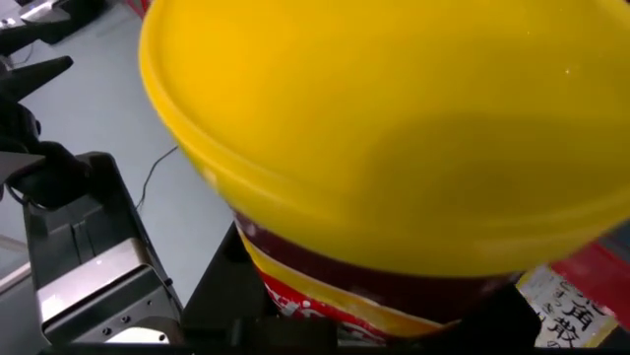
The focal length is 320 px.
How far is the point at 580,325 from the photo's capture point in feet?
1.636

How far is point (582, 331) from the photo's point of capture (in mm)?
496

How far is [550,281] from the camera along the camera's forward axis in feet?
1.742

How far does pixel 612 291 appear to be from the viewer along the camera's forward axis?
0.210 metres

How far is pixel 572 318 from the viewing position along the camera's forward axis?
1.654ft

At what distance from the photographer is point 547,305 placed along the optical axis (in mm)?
518

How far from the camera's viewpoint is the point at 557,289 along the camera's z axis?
1.717 ft

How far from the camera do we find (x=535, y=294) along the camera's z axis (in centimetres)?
52.9

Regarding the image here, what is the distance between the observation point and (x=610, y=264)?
0.682 ft
